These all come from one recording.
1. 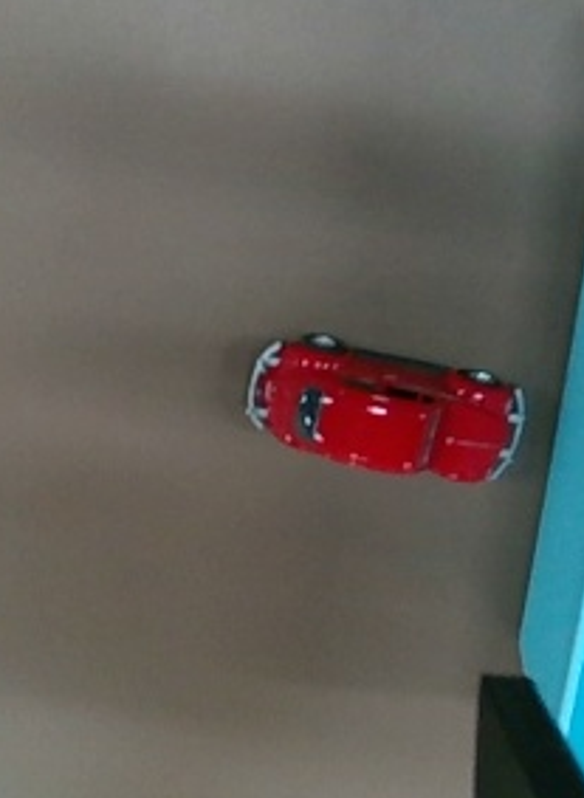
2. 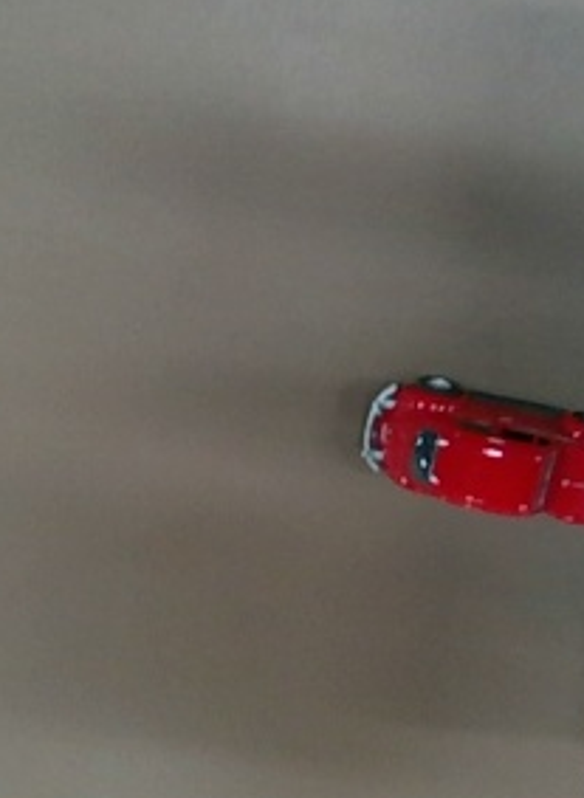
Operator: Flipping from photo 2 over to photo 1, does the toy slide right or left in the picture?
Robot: left
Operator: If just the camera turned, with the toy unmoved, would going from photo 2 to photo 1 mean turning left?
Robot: no
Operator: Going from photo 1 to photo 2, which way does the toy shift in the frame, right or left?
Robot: right
